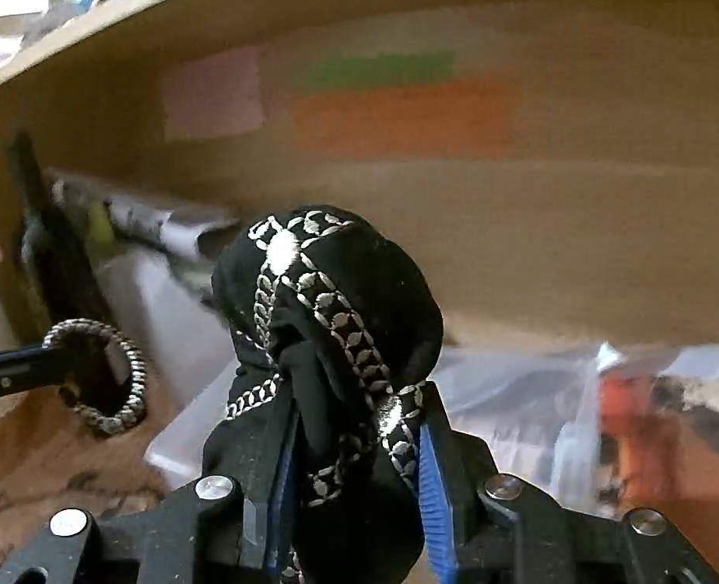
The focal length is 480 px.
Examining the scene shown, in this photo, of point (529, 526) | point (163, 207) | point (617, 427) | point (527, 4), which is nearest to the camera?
point (529, 526)

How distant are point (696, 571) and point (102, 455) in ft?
1.423

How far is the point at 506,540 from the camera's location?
6.9 cm

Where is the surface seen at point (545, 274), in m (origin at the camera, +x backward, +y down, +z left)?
(-0.390, -0.015, -0.159)

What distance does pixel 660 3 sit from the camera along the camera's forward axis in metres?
0.251

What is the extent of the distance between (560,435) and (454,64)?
0.986 ft

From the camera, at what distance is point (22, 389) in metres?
0.186

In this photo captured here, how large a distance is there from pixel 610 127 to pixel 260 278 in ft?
1.065

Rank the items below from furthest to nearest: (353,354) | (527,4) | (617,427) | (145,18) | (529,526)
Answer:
(617,427)
(527,4)
(145,18)
(353,354)
(529,526)

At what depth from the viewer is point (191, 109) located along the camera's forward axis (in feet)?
1.590

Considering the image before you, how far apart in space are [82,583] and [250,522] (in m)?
0.030

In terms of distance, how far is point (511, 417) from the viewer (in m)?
0.352

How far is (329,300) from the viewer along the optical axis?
0.312 ft

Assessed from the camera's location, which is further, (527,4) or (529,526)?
(527,4)

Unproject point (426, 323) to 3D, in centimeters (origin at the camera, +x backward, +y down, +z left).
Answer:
(-10.7, 0.7, -1.5)

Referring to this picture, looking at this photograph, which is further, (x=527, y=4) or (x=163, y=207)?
(x=163, y=207)

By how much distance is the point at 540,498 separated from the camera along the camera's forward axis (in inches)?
2.92

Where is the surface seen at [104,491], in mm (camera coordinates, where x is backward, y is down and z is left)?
(-323, 162, 204)

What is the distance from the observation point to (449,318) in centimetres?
45.1

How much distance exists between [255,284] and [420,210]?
0.333m

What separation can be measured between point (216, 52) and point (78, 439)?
1.356 ft

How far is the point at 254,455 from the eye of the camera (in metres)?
0.091

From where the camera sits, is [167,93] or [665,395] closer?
[665,395]
